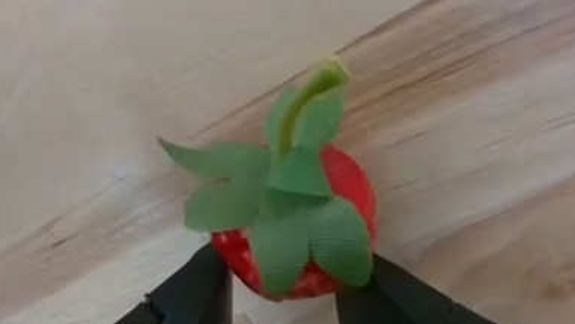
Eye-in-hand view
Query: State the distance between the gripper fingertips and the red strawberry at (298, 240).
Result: roughly 2.6 centimetres
